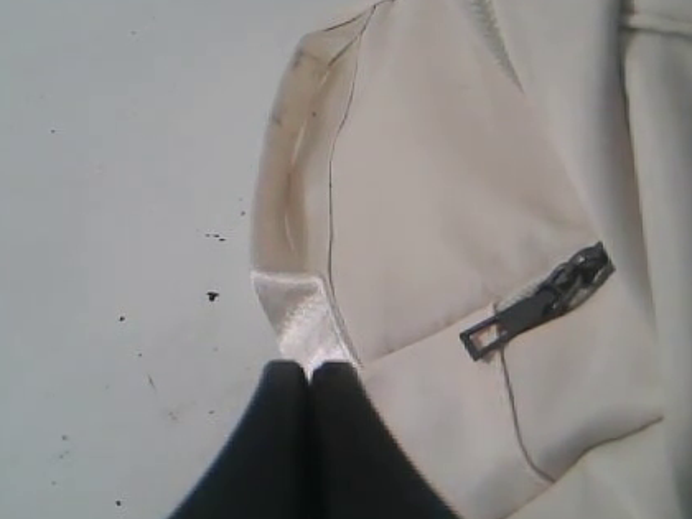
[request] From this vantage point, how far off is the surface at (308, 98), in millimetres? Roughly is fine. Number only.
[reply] 328
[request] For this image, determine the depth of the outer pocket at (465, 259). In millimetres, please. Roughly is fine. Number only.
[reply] 225
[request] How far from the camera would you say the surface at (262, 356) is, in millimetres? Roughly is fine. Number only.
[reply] 270
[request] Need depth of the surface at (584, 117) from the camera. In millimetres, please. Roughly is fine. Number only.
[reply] 136
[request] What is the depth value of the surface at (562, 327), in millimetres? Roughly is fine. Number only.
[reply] 192
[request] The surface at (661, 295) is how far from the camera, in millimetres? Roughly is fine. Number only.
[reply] 136
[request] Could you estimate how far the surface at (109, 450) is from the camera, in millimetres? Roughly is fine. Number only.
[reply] 249
